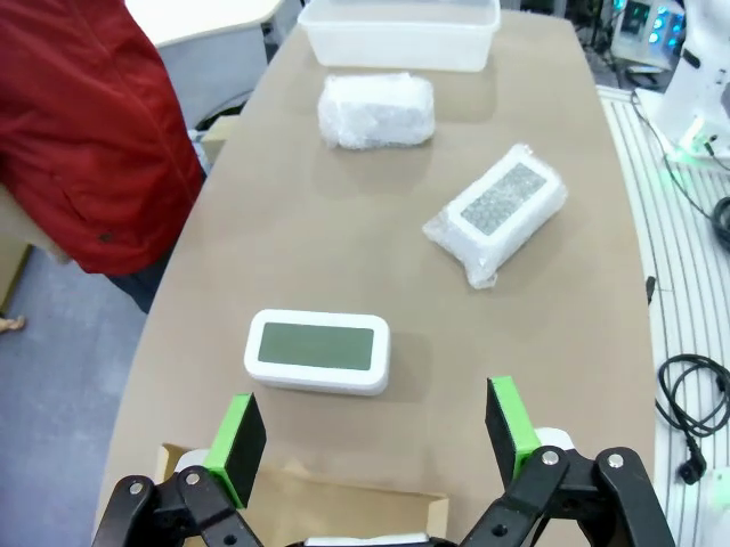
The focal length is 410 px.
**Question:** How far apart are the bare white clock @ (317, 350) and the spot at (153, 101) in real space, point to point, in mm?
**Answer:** Approximately 521 millimetres

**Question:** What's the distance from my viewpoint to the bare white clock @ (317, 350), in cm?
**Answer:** Approximately 38.0 centimetres

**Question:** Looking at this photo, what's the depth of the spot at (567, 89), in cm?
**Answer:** Approximately 59.0 centimetres

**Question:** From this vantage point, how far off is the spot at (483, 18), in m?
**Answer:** Approximately 0.654 metres

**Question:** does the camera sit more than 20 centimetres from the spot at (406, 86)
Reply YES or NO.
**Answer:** YES

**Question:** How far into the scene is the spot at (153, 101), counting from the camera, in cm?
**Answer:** Approximately 58.3 centimetres

